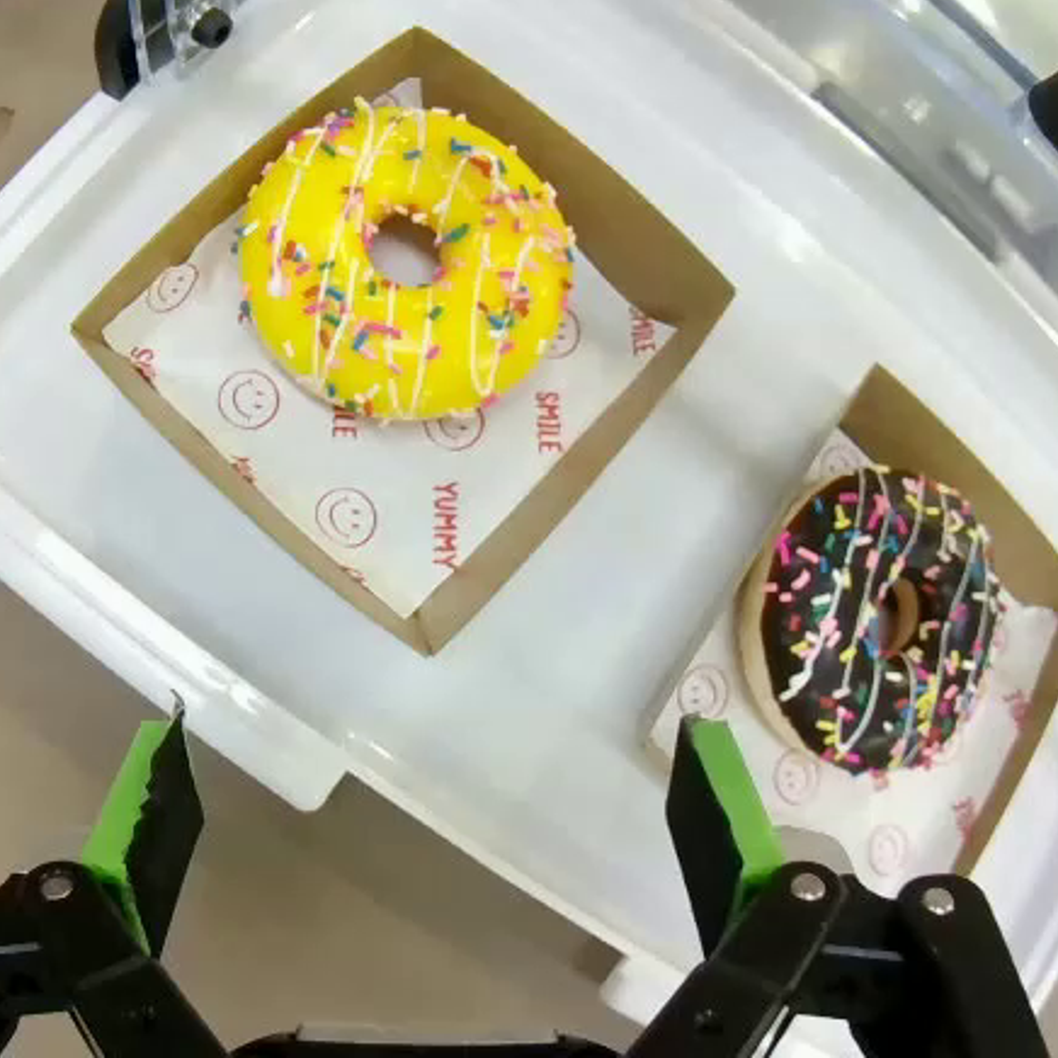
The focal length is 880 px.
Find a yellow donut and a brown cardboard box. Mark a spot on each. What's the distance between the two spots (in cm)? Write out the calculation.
Yellow donut: pixel (394, 353), depth ≈ 22.4 cm
Brown cardboard box: pixel (651, 263), depth ≈ 25.2 cm
Gap in the image plane ≈ 8.4 cm
Depth gap = 25.2 − 22.4 = 2.8 cm
Distance = √(gap in the image plane² + depth gap²) = √(8.4² + 2.8²) = 8.9 cm
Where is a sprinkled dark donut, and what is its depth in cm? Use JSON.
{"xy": [874, 603], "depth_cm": 22.6}
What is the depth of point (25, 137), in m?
0.260
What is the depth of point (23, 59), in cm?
26.5
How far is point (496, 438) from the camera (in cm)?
25.5
